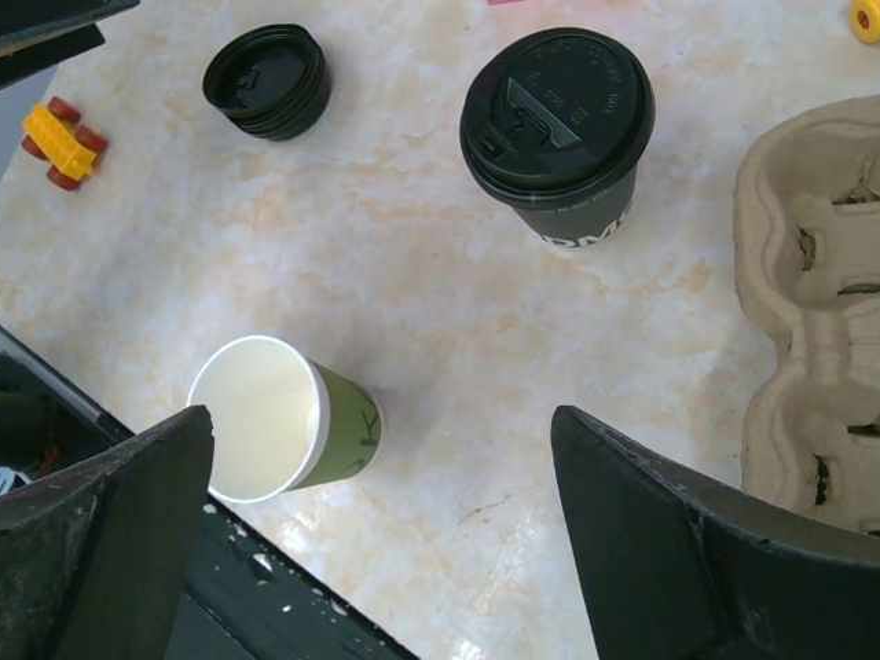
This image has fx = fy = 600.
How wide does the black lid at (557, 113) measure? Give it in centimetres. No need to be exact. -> It measures about 9 cm.
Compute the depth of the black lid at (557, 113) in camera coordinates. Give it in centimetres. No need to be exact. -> The depth is 27 cm.
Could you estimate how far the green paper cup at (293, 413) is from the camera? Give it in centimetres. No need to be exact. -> 38 cm.
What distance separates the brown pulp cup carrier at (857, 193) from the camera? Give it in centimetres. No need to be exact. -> I'd estimate 28 cm.
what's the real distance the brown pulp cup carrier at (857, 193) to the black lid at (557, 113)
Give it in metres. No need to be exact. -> Around 0.15 m, point to point.
